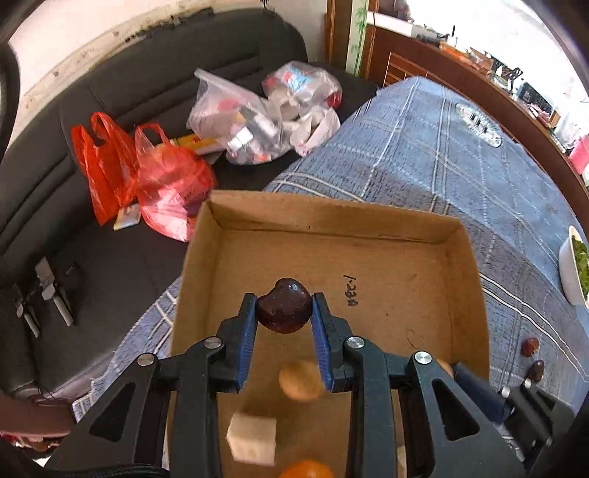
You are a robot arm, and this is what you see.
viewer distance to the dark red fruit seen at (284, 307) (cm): 10.7
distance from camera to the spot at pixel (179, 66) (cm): 55.8
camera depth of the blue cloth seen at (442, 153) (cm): 23.3
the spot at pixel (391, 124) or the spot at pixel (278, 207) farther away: spot at pixel (391, 124)
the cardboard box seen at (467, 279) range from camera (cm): 13.5
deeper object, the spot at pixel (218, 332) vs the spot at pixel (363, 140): spot at pixel (363, 140)
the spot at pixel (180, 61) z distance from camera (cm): 55.0
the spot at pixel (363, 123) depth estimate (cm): 25.3
